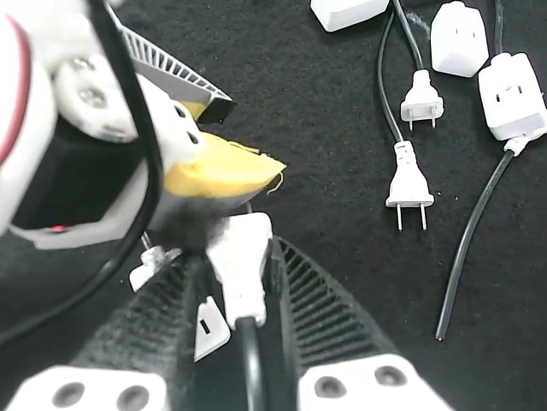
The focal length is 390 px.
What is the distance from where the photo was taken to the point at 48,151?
68 mm

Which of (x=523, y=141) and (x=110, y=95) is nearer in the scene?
(x=110, y=95)

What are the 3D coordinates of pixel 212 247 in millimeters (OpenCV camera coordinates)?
(-17, 14, 118)

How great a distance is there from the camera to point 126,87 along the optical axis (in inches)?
2.71

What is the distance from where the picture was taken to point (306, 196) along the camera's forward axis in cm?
22.0

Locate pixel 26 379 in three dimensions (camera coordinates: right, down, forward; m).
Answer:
(-0.108, 0.080, 0.173)

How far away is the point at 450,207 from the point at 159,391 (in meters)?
0.20

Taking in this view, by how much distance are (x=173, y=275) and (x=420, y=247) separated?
154mm

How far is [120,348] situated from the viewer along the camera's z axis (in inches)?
3.25

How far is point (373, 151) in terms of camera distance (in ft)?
0.77

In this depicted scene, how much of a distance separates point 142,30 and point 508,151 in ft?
0.80

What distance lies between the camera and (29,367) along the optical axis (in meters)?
0.17

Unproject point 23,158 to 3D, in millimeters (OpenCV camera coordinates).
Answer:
(-42, -7, 67)

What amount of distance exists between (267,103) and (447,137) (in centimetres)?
11.5

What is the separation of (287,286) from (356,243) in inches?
4.53

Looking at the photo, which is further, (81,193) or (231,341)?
(231,341)

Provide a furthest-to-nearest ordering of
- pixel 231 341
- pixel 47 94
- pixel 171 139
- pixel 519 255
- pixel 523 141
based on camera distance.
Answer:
pixel 523 141 > pixel 519 255 > pixel 231 341 > pixel 171 139 > pixel 47 94

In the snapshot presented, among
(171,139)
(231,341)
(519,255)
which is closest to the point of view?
(171,139)

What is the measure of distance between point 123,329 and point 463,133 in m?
0.23

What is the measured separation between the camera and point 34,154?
67mm

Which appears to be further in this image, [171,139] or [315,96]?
[315,96]

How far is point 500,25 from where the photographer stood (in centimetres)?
28.0

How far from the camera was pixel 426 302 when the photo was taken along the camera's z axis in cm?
20.3
